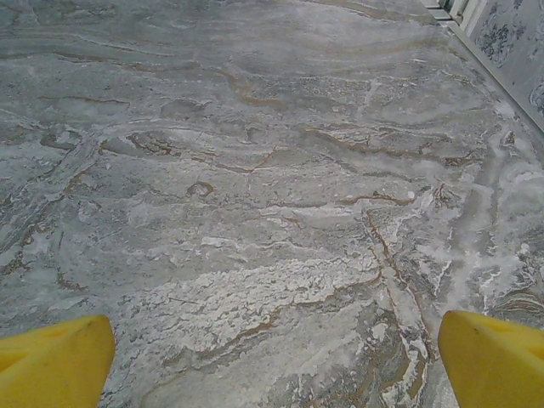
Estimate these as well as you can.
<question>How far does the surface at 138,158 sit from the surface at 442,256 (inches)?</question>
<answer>Just about 7.3 inches.</answer>
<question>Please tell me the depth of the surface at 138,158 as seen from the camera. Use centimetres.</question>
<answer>Roughly 20.7 centimetres.</answer>
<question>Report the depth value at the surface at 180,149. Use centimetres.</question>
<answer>It's roughly 21.4 centimetres from the lens.</answer>
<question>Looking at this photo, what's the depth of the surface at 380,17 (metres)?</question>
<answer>The surface at 380,17 sits about 0.337 metres away.</answer>
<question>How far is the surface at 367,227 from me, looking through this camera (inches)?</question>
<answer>7.2 inches, roughly.</answer>
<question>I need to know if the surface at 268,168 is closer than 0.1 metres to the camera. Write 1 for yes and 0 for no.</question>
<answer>0</answer>
